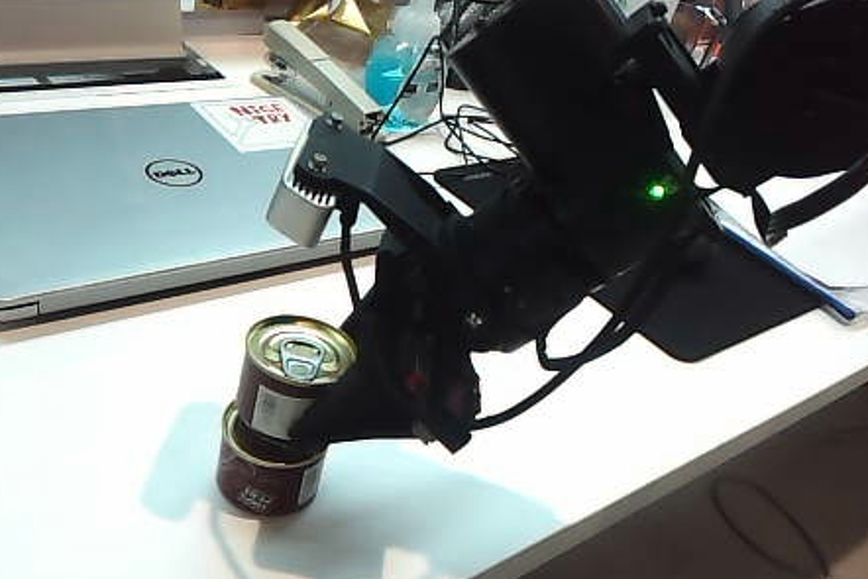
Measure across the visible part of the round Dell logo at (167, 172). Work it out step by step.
Real span ≈ 3.9 cm
Edge pixels: (146, 172), (201, 172)
Apparent span = 201 - 146 = 55 px
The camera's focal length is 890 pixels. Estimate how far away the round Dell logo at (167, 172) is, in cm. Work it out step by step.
Depth = focal length · real span / apparent span = 890 · 3.9 / 55 = 63.1 cm
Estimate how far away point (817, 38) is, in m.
0.285
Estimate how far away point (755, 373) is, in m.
0.632
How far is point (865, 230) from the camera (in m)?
0.849
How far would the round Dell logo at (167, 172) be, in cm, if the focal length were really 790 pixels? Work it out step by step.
Depth = focal length · real span / apparent span = 790 · 3.9 / 55 = 56.0 cm
